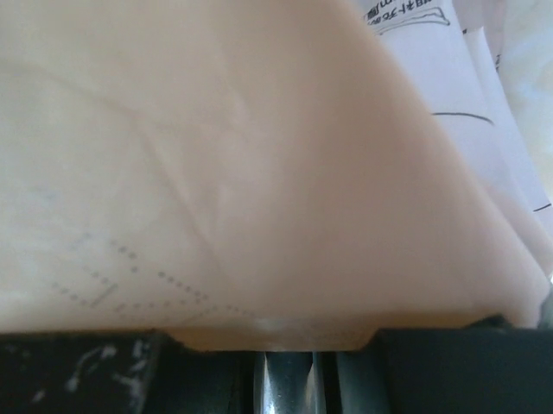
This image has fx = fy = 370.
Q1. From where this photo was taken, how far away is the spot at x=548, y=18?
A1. approx. 0.098 metres

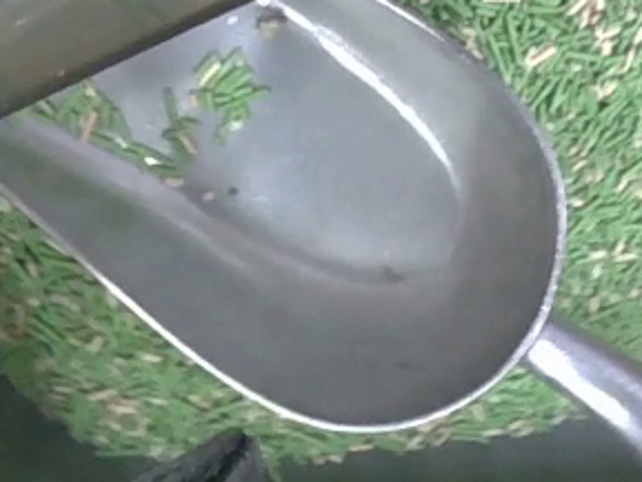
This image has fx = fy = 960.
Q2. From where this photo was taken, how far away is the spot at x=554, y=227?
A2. approx. 0.190 metres

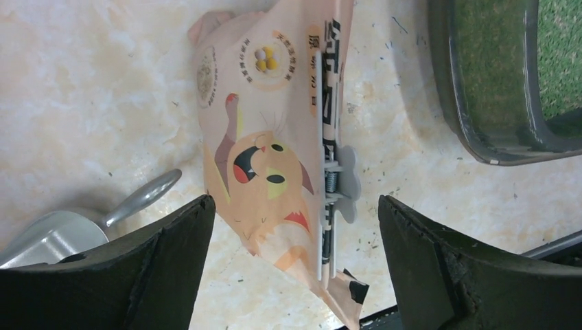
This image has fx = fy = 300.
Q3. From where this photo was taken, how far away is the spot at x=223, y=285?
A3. approx. 0.362 metres

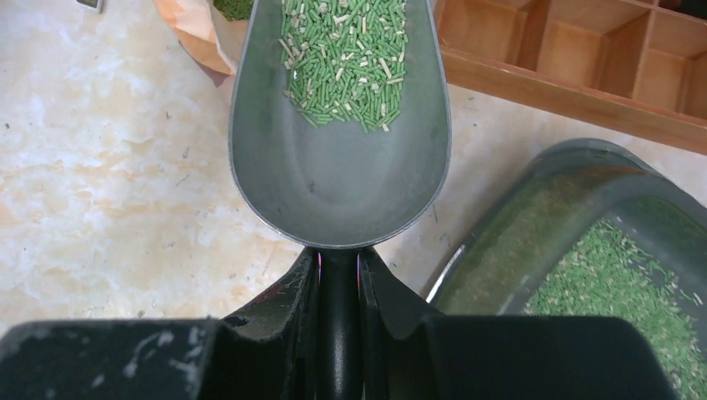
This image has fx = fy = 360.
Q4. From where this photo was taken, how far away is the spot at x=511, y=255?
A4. approx. 0.226 metres

